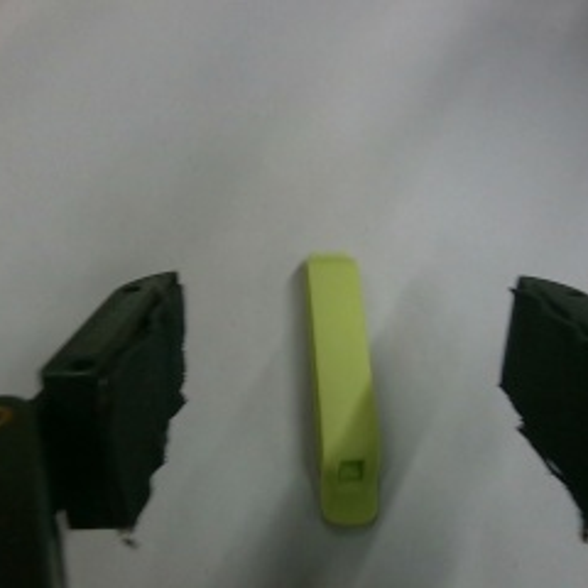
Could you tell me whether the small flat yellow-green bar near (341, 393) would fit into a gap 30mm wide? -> Yes.
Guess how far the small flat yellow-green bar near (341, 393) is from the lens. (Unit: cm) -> 12.2cm.
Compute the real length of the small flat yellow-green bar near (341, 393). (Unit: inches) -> 2.6in.
